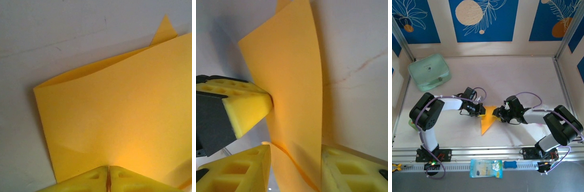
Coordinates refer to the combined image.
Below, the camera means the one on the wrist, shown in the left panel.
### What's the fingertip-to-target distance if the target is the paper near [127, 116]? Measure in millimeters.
32 mm.

